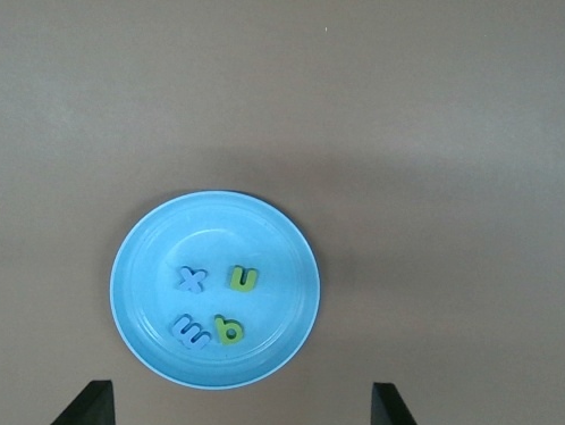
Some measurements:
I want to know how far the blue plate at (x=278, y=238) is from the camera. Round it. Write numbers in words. Forty-three centimetres.
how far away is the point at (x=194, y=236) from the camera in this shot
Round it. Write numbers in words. Forty-two centimetres.
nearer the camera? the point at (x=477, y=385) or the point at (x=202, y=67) The point at (x=202, y=67).
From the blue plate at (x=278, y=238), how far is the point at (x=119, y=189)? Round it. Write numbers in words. Sixteen centimetres.
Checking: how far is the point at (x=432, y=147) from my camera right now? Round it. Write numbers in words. Forty-five centimetres.
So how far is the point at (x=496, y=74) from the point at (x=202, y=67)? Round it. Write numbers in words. Twenty-eight centimetres.
